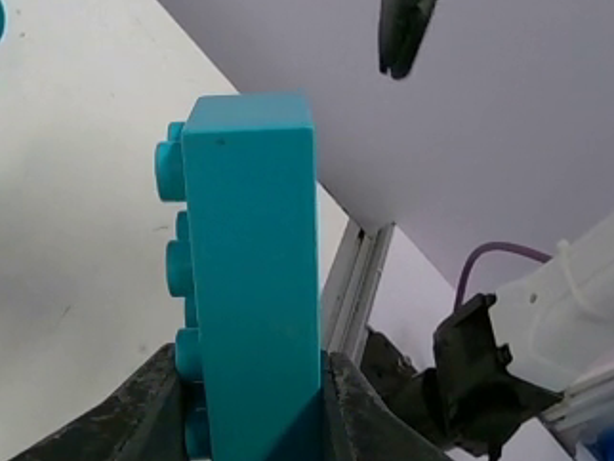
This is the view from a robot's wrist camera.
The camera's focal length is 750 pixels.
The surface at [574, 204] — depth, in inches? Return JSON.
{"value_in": 30.2}

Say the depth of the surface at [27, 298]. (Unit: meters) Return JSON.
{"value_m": 0.400}

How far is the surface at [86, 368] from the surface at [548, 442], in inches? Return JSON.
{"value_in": 22.7}

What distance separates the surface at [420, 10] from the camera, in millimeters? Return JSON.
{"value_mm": 128}

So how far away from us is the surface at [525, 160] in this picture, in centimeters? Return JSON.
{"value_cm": 75.4}

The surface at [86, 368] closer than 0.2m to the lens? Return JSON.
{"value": false}

